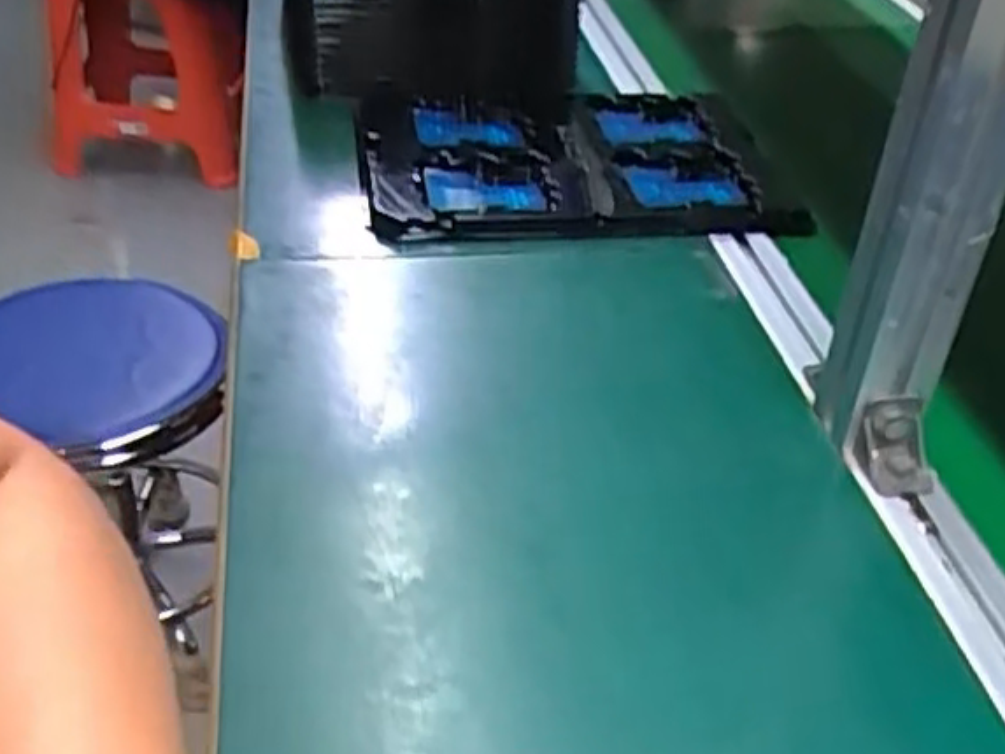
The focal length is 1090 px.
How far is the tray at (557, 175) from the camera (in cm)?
77.5
